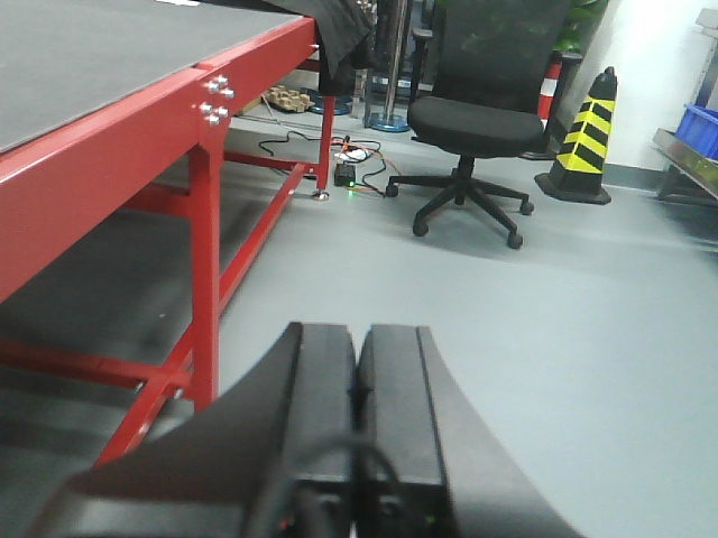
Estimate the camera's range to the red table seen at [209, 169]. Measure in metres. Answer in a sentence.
The camera is separated from the red table seen at [209, 169] by 0.870 m.

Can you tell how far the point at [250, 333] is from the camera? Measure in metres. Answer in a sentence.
Seen from the camera, the point at [250, 333] lies at a depth of 1.518 m.

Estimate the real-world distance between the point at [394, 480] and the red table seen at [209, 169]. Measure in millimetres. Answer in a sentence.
The segment joining the point at [394, 480] and the red table seen at [209, 169] has a length of 837 mm.

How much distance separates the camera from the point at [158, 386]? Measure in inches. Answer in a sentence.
Seen from the camera, the point at [158, 386] lies at a depth of 43.0 in.

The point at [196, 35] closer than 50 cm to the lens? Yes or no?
no

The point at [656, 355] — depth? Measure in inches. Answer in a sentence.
From the lens, the point at [656, 355] is about 66.1 in away.

